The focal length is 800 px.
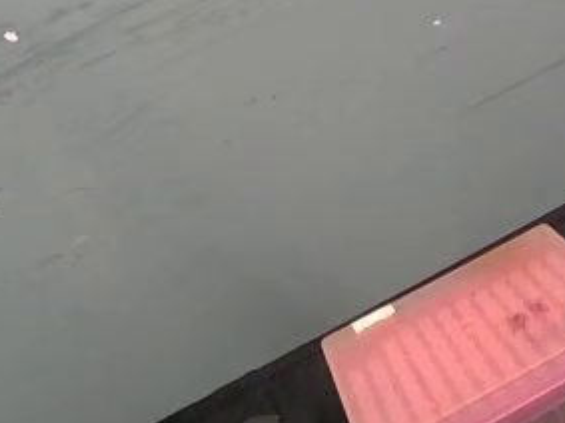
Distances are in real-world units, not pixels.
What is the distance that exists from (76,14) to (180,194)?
0.529 ft

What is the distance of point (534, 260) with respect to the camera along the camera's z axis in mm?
329

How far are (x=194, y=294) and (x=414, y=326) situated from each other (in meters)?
0.380

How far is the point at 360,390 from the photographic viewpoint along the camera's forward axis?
32.3cm

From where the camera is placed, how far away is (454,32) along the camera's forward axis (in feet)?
2.120

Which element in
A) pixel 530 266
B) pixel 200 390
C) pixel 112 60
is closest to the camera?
pixel 530 266

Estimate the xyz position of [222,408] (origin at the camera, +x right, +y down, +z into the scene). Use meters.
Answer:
(-0.032, 0.111, 0.474)

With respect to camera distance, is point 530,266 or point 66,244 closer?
point 530,266

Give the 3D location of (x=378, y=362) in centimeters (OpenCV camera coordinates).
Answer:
(4.1, 6.3, 33.5)

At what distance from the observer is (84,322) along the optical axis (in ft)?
2.281

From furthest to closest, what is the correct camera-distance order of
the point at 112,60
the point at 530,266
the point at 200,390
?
the point at 200,390 → the point at 112,60 → the point at 530,266

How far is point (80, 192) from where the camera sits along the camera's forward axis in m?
0.651

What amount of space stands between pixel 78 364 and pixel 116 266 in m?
0.094

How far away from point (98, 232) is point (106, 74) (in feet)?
0.425

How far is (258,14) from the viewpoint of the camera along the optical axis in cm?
61.7

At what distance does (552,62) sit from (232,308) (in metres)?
0.354

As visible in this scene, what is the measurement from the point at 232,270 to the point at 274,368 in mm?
226

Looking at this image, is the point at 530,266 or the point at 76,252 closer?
the point at 530,266

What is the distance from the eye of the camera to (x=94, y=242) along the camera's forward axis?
67.0 centimetres

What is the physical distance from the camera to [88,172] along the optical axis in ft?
2.118

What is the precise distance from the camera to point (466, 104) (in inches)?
26.47

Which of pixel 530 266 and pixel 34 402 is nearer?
pixel 530 266

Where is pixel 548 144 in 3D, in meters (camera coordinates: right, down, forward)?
(0.242, -0.060, 0.699)
